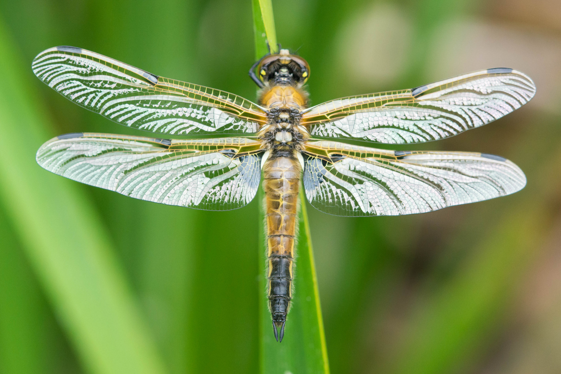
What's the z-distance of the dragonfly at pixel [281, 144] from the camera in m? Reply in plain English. The distance between the lens and the dragonfly at pixel [281, 144] is 0.076 m.
